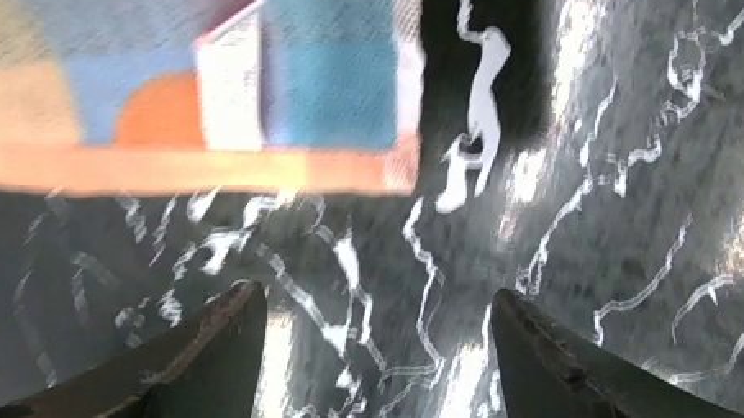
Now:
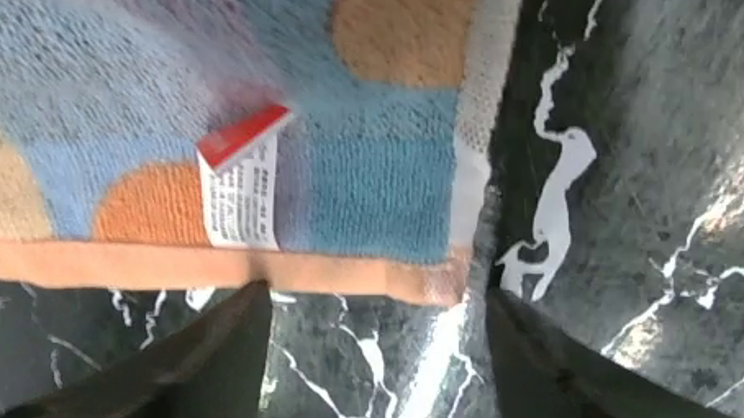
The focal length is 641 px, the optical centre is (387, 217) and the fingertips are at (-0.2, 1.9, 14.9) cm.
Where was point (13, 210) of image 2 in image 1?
[53, 120]
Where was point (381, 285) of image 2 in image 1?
[347, 178]
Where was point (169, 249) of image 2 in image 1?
[177, 153]
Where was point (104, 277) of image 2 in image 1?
[124, 183]
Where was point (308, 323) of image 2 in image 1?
[294, 222]
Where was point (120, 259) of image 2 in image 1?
[137, 165]
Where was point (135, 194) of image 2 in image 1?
[149, 99]
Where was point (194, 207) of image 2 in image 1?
[196, 109]
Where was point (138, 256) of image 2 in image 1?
[152, 161]
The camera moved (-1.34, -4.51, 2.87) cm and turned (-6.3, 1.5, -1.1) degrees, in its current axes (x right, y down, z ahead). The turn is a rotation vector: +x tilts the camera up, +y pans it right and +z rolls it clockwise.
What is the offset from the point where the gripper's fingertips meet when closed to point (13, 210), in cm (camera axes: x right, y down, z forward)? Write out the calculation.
Match in image 1: (53, 120)
Lens distortion: small
Without the rotation = (53, 120) rotated by (6.3, -1.5, 1.1) degrees = (26, 38)
Parallax in y = 38 - 210 = -172 px
Pixels from centre = 38 - 217 = -179 px
Depth = (focal length · move down - pixels from centre · move ahead) / parallax = (641 · (-4.51) - (-179) · 2.87) / (-172) = (-2890.91 - (-513.73)) / (-172) = -2377.18 / (-172) = 13.8 cm
Right of the camera = (x - centre x) · depth / focal length = (13 - 387) · 13.8 / 641 = -8.1 cm
Down from the camera = (y - centre y) · depth / focal length = (210 - 217) · 13.8 / 641 = -0.2 cm
Offset = (right, down, depth) - fingertips = (-8.1, -0.2, 13.8) - (-0.2, 1.9, 14.9) = (-7.9, -2.1, -1.1) cm
Would the fingertips close on that exact spot? no
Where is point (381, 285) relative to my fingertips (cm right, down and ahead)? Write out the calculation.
Match in image 1: (347, 178)
Lens distortion: small
Without the rotation = (347, 178) rotated by (6.3, -1.5, 1.1) degrees = (331, 105)
Parallax in y = 105 - 285 = -180 px
Pixels from centre = 105 - 217 = -112 px
Depth = (focal length · move down - pixels from centre · move ahead) / parallax = (641 · (-4.51) - (-112) · 2.87) / (-180) = (-2890.91 - (-321.44)) / (-180) = -2569.47 / (-180) = 14.3 cm
Right of the camera = (x - centre x) · depth / focal length = (381 - 387) · 14.3 / 641 = -0.1 cm
Down from the camera = (y - centre y) · depth / focal length = (285 - 217) · 14.3 / 641 = 1.5 cm
Offset = (right, down, depth) - fingertips = (-0.1, 1.5, 14.3) - (-0.2, 1.9, 14.9) = (0.1, -0.4, -0.6) cm
Would the fingertips close on that exact spot? yes
